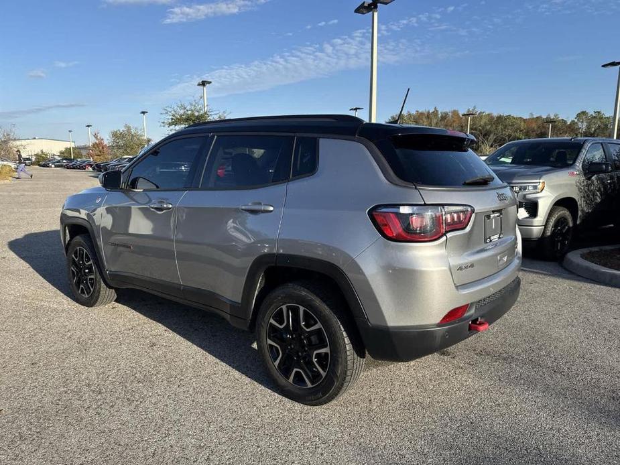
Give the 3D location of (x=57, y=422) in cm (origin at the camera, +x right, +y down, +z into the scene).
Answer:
(-153, 115, 282)

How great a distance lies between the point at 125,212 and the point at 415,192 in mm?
2743

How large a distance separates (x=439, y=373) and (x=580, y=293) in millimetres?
2812

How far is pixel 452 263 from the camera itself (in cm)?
263

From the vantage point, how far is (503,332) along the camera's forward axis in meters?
4.13

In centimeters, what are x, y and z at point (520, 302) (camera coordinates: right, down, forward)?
(223, 74, 493)

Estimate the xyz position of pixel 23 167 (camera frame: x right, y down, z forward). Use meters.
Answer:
(-19.25, -4.35, 31.28)

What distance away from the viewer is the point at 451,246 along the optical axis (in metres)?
2.63

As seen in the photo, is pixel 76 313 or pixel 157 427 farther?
pixel 76 313

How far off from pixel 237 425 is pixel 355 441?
710 millimetres

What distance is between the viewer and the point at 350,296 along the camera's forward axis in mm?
2682

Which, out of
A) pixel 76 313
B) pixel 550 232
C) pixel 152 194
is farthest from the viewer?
pixel 550 232

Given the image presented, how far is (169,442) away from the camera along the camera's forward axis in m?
2.63

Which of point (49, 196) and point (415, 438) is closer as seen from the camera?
point (415, 438)

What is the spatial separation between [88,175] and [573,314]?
38.6m

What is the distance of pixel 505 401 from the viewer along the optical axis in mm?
3029

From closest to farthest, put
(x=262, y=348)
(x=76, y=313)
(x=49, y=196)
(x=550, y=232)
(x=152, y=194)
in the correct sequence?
(x=262, y=348), (x=152, y=194), (x=76, y=313), (x=550, y=232), (x=49, y=196)

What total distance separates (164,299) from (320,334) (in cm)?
284

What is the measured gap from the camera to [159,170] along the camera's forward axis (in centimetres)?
406

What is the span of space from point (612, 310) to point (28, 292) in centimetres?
636

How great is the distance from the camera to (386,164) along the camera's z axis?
271 cm

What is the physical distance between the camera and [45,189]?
2070 cm

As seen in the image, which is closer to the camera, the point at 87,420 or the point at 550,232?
the point at 87,420
